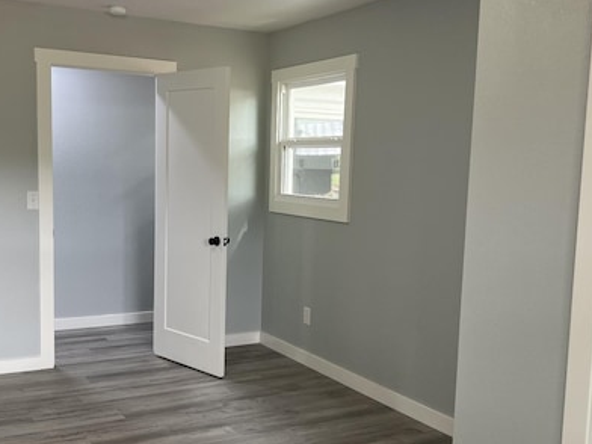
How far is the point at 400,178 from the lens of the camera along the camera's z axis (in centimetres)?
402

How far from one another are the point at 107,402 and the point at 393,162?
7.24 feet

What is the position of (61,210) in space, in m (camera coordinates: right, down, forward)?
(-1.96, -0.09, 5.70)

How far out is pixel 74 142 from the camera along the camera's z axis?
5717mm

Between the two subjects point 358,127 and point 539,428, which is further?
point 358,127

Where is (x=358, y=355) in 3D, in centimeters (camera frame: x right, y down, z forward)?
(40, 86, 440)

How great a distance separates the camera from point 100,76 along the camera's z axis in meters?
5.75

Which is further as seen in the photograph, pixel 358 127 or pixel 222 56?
pixel 222 56

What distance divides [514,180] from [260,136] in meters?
3.12

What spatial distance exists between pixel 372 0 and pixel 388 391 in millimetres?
2345

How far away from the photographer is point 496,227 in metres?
2.53

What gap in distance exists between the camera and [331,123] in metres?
4.69

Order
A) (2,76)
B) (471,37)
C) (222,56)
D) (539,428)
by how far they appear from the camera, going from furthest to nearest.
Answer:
(222,56) > (2,76) > (471,37) > (539,428)

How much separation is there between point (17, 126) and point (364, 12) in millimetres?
2311

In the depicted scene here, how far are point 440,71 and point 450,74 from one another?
0.28 feet

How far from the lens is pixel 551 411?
2330 mm

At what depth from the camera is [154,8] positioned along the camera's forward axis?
14.7ft

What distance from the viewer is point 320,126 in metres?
4.82

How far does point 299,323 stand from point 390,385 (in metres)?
1.08

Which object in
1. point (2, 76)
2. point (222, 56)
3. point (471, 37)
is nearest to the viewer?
point (471, 37)

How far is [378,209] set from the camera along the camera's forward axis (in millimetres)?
4204

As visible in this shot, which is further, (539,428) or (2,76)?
(2,76)

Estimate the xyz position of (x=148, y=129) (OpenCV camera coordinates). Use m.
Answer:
(-1.29, -0.81, 6.03)
